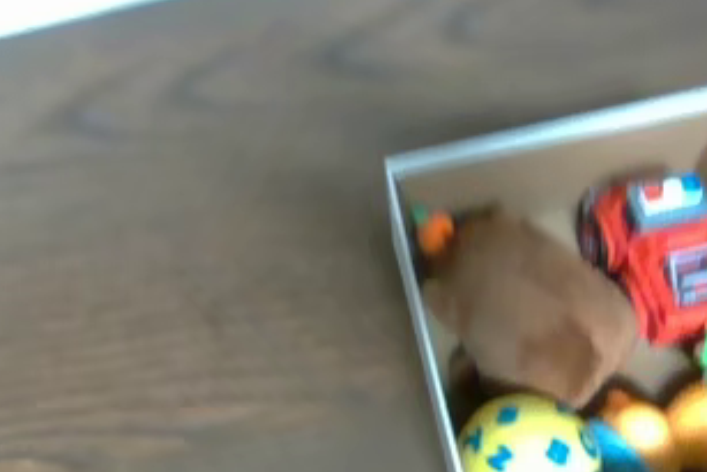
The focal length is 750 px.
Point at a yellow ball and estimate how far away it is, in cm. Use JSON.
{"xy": [528, 443], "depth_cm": 32.6}
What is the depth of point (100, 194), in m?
0.512
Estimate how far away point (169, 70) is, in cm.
55.4
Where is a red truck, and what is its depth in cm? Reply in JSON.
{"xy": [645, 219], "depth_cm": 38.0}
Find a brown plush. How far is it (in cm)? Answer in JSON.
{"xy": [540, 314], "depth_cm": 35.1}
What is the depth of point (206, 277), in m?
0.474
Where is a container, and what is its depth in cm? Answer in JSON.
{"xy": [696, 130], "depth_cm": 39.2}
